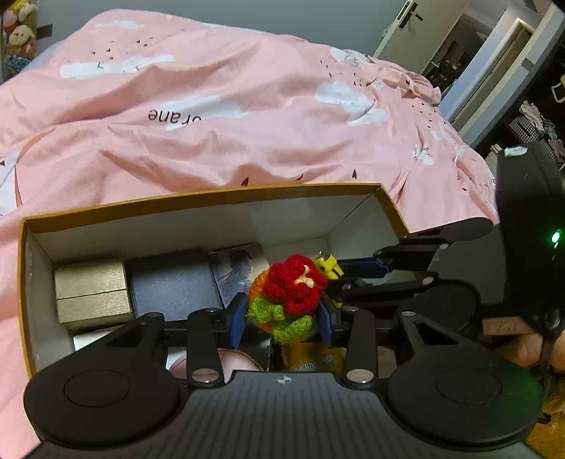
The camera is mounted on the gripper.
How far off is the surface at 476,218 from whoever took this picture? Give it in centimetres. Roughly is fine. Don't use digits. seventeen centimetres
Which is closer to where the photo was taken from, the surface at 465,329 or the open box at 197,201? the surface at 465,329
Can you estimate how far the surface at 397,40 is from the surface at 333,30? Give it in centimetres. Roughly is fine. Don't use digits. forty-seven centimetres
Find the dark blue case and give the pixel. 173,282
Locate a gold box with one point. 90,290
